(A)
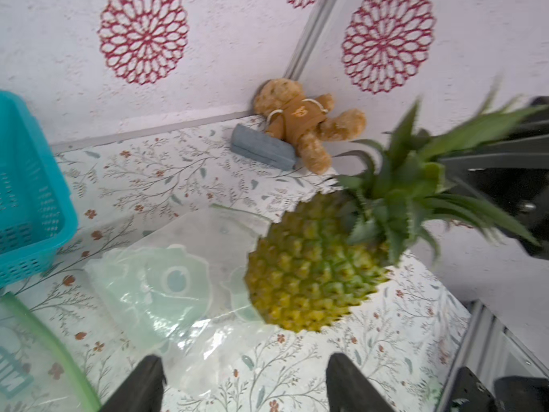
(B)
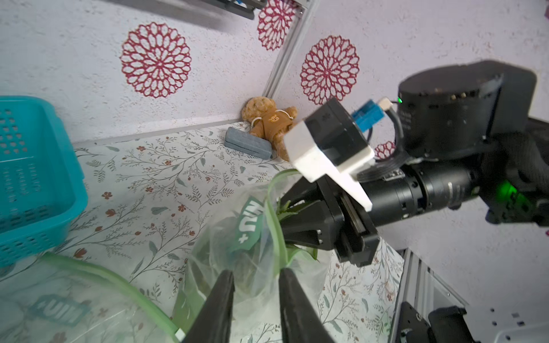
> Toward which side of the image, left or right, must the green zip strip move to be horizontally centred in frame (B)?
right
